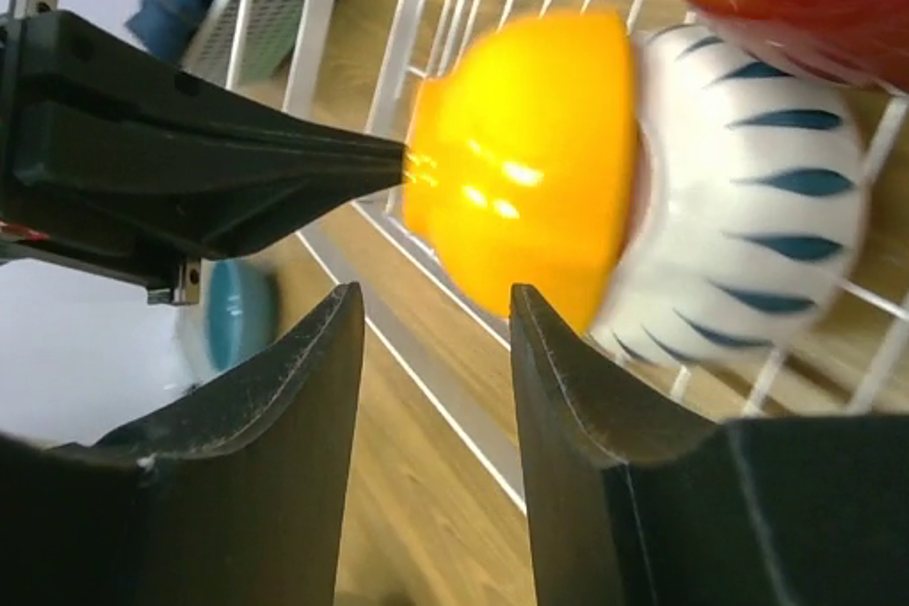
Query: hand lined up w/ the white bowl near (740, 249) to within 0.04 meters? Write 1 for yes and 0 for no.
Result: 0
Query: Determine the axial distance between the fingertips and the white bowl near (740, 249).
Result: 0.9 inches more.
